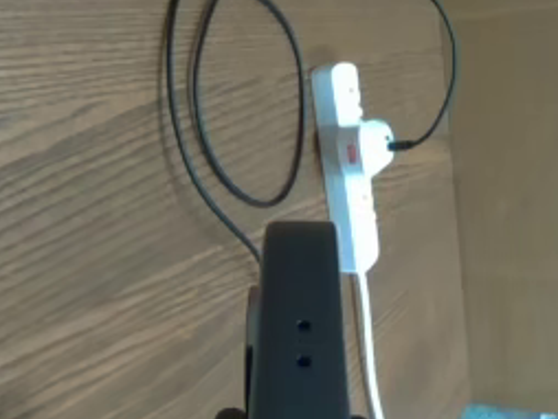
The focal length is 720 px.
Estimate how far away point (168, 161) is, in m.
0.50
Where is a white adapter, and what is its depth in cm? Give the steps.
Pixel: (354, 139)
Opposite edges: (346, 61), (370, 266)
Span in the image = √((370 − 346)² + (266 − 61)²) = 206 px
True span ≈ 20.7 cm
Distance from the camera = focal length × true span / span in the image = 720 × 20.7 / 206 = 72.3 cm
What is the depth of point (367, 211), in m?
0.72
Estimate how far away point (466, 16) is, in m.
1.00
